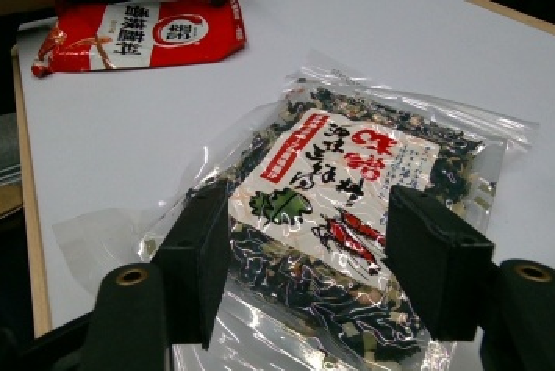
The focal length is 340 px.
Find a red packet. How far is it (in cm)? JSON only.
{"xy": [166, 33], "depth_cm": 38.4}
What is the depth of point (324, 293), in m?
0.166
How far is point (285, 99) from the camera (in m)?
0.280
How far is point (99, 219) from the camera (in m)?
0.210
